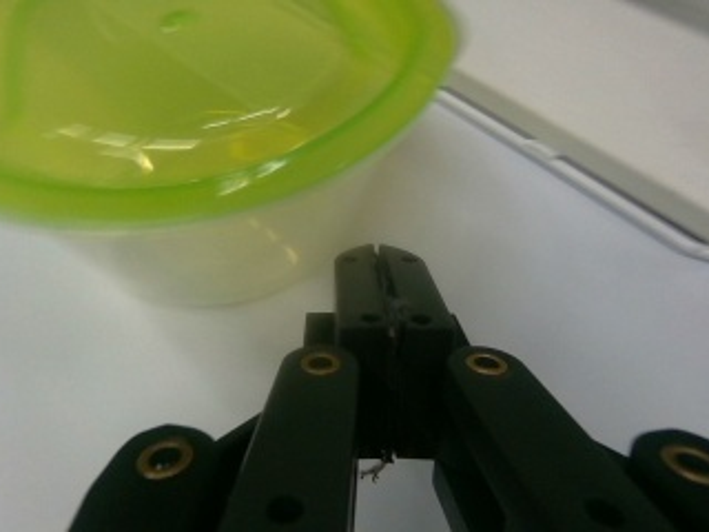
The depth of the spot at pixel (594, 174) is 15 cm.
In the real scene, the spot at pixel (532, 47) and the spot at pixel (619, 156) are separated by 5 cm, point to point.
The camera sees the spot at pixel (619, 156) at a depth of 15 cm.
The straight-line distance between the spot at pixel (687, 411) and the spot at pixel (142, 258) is 14 cm.
